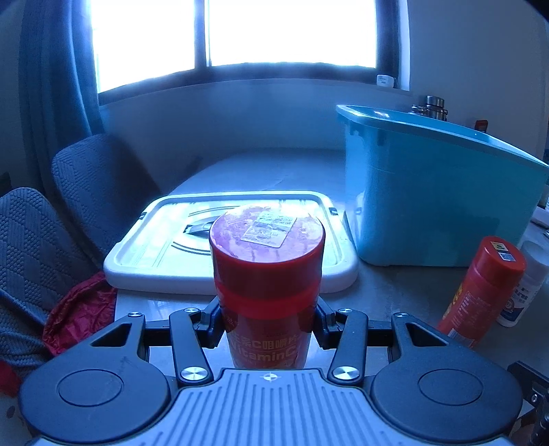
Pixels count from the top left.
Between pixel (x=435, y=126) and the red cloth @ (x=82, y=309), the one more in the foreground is pixel (x=435, y=126).
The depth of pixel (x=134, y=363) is 6.0 centimeters.
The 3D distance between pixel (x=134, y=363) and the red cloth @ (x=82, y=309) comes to 60.1 centimeters.
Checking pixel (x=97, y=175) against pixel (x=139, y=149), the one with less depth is pixel (x=97, y=175).
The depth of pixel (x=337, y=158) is 70.2 centimeters.
